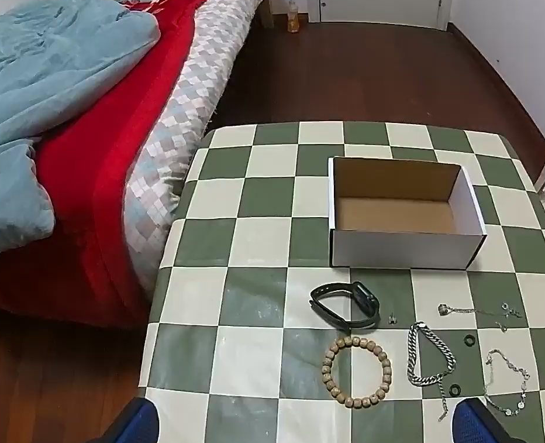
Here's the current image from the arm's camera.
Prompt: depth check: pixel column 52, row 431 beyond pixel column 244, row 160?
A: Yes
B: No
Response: A: Yes

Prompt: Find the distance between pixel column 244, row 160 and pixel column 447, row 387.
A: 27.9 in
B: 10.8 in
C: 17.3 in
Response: C: 17.3 in

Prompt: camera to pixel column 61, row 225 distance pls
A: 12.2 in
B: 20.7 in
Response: B: 20.7 in

